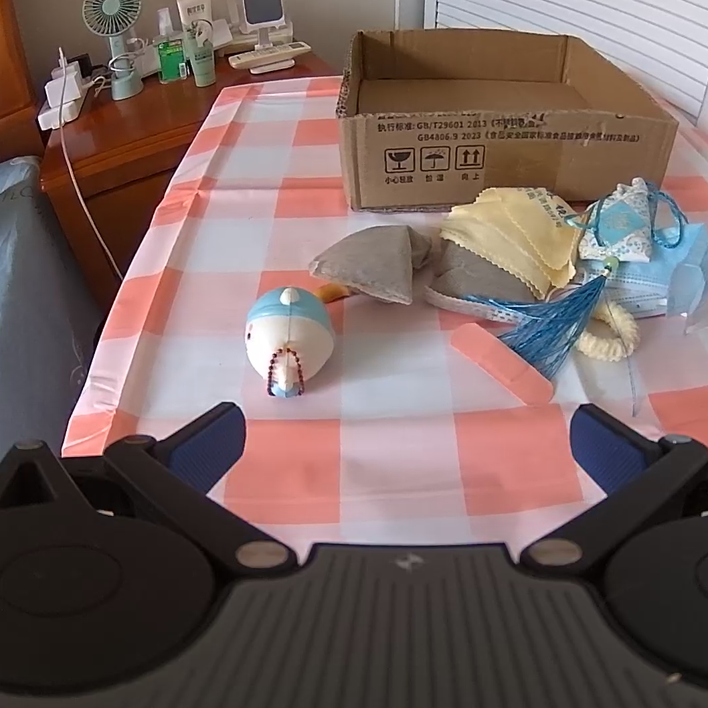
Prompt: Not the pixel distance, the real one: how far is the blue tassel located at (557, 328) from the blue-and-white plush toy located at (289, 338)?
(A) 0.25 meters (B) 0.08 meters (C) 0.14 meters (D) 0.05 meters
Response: (C) 0.14 meters

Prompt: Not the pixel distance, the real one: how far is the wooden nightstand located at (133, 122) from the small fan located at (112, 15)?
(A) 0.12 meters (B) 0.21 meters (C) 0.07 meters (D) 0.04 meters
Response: (B) 0.21 meters

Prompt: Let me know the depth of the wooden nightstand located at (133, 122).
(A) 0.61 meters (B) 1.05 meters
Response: (A) 0.61 meters

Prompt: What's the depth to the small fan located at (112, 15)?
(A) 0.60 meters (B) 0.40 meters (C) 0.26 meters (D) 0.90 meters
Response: (A) 0.60 meters

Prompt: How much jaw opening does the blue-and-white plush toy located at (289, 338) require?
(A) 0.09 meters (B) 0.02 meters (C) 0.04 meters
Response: (C) 0.04 meters

